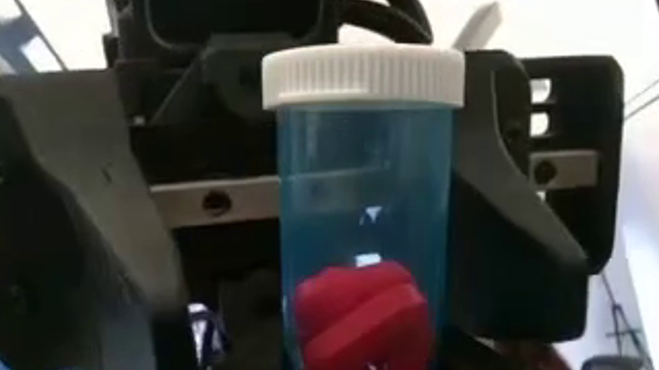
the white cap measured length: 2.6cm
